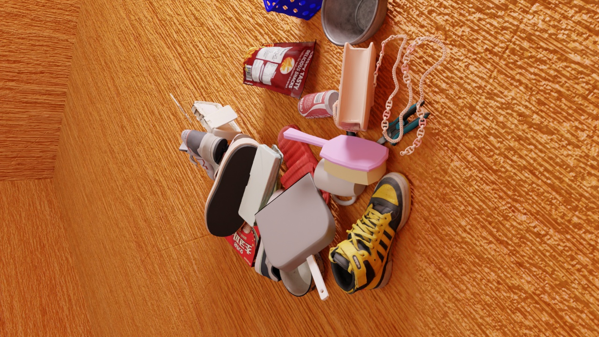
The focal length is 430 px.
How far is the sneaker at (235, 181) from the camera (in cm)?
111.3
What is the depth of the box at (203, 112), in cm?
117.4
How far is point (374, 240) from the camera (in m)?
0.745
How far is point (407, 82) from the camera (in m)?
0.726
